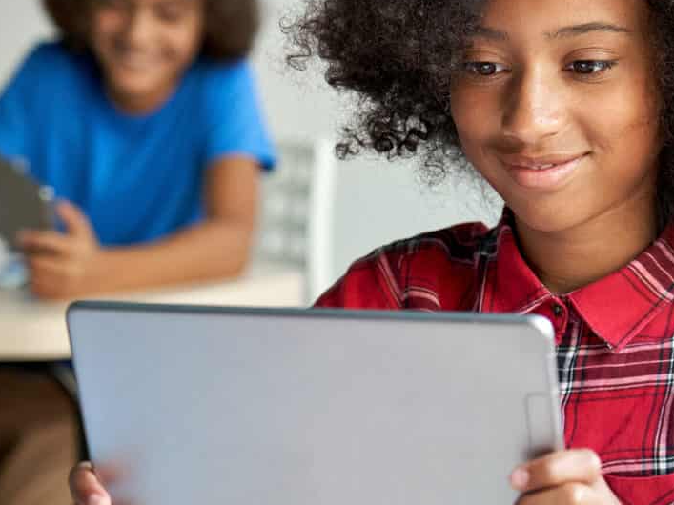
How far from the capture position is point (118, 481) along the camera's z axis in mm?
878

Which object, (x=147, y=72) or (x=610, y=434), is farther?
(x=147, y=72)

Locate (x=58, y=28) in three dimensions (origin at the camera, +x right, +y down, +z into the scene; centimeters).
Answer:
(-48, -39, 291)

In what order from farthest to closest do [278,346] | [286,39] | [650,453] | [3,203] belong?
1. [3,203]
2. [286,39]
3. [650,453]
4. [278,346]

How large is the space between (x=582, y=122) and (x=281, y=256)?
6.83ft

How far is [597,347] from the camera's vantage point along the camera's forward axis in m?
1.07

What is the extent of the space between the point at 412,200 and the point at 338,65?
227cm

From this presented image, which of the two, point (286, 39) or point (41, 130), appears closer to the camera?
point (286, 39)

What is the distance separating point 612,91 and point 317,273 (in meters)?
1.99

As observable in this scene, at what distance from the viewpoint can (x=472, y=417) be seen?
0.77 metres

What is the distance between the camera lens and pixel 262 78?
3.64m

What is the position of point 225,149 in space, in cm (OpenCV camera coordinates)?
(-18, -17, 272)

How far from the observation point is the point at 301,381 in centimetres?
79

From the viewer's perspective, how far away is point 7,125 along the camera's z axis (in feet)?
9.50

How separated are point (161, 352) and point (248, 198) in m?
1.89

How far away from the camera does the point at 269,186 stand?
10.4 feet

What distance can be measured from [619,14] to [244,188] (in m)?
1.68

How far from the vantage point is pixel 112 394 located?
0.85m

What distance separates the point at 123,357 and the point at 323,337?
0.11 m

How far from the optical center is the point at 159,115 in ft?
9.27

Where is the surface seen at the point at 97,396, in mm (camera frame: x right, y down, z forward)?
(-120, 73, 857)

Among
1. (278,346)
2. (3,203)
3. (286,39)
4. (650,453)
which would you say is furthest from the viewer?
(3,203)

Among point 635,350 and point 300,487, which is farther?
point 635,350
